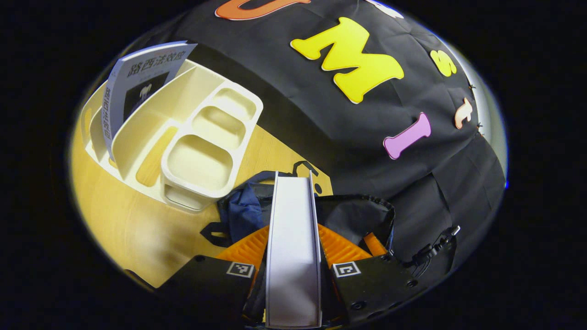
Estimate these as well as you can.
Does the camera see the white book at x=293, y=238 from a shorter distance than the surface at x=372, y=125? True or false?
True
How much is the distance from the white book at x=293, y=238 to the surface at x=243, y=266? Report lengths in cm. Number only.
5.4
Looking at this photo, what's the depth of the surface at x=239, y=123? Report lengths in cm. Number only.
22.4
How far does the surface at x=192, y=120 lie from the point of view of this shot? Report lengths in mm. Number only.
166
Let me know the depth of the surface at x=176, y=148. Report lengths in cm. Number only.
14.2
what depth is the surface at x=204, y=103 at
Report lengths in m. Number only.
0.182
